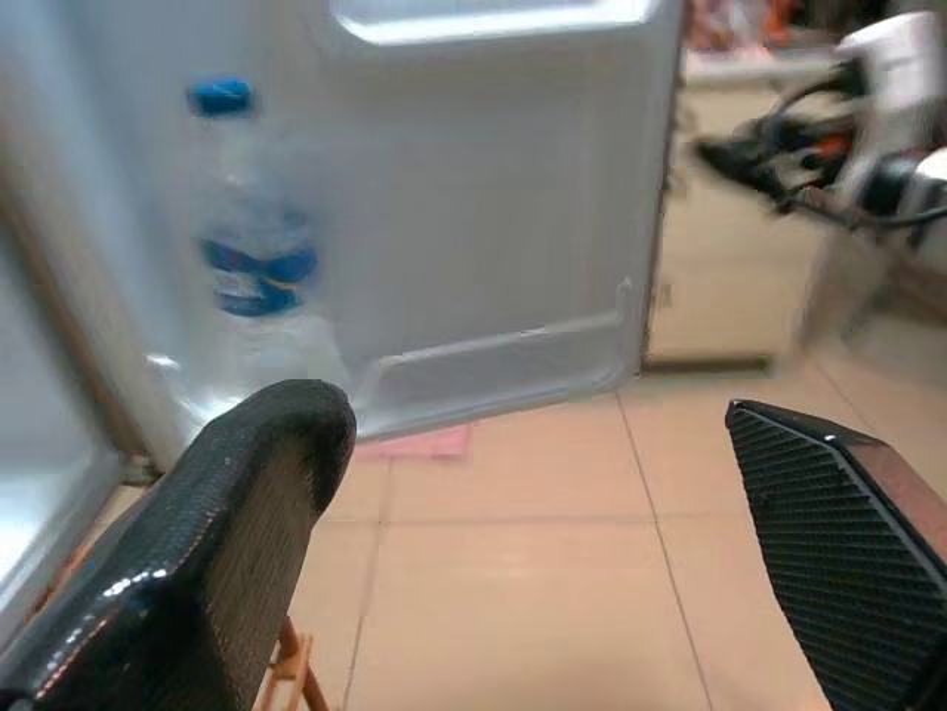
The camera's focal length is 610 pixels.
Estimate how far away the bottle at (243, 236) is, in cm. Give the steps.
Actual span ~ 5.9 cm
Edge pixels: (196, 242), (314, 229)
Span in the image = sqrt((314 - 196)**2 + (242 - 229)**2) = 119 px
Distance = focal length * actual span / span in the image = 610 * 5.9 / 119 = 30.2 cm
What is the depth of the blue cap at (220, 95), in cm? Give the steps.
Actual span ~ 2.6 cm
Edge pixels: (190, 100), (251, 92)
Span in the image = sqrt((251 - 190)**2 + (100 - 92)**2) = 62 px
Distance = focal length * actual span / span in the image = 610 * 2.6 / 62 = 25.6 cm
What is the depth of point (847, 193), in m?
0.363
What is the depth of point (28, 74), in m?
0.271
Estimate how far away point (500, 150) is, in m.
0.328
